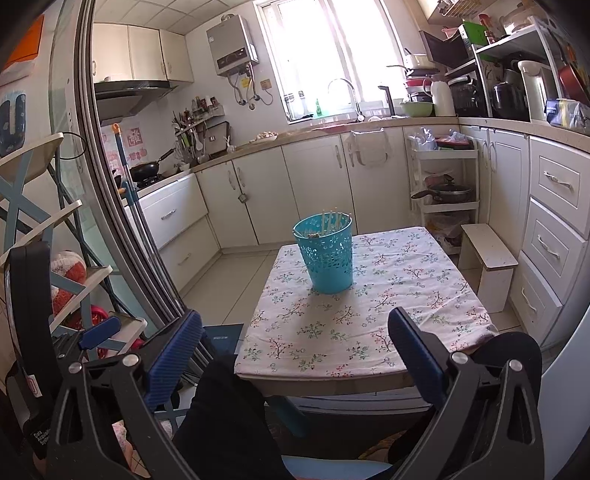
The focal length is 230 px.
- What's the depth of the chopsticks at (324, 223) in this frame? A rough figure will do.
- around 56cm
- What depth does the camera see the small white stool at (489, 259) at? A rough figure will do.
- around 65cm
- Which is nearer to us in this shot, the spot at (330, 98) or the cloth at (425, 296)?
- the cloth at (425, 296)
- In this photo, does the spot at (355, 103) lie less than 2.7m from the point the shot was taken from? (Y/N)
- Y
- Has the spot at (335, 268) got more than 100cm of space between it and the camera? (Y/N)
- N
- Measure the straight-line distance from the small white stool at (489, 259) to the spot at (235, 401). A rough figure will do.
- around 96cm
